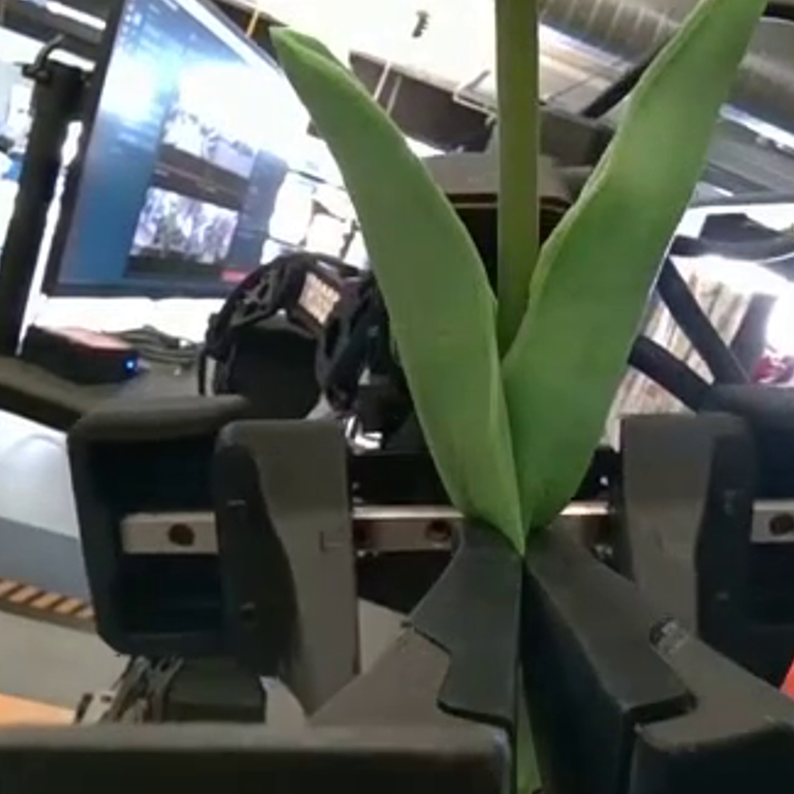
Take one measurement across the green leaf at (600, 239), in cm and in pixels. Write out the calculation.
True size ~ 1.3 cm
Edge pixels: (562, 225), (660, 262)
Size in pixels = sqrt((660 - 562)**2 + (262 - 225)**2) = 105 px
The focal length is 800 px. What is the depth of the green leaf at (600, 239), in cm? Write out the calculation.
Distance from the camera = focal length * true size / size in pixels = 800 * 1.3 / 105 = 9.9 cm
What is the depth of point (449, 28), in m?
4.773
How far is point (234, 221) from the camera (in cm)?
140.1
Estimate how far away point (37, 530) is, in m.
2.654
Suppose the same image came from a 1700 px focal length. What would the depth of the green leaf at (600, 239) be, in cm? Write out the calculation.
Distance from the camera = focal length * true size / size in pixels = 1700 * 1.3 / 105 = 21.0 cm
